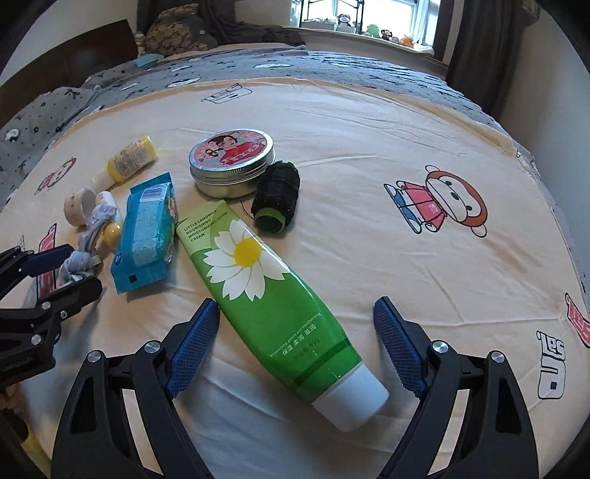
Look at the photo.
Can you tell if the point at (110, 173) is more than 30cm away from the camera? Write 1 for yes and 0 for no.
0
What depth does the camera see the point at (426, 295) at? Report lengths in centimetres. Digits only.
12.0
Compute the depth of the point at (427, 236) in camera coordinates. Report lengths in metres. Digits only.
0.148
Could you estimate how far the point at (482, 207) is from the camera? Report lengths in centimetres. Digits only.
17.1
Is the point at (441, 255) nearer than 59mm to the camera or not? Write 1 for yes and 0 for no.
0
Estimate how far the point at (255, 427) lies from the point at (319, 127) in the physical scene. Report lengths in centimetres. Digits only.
27.3
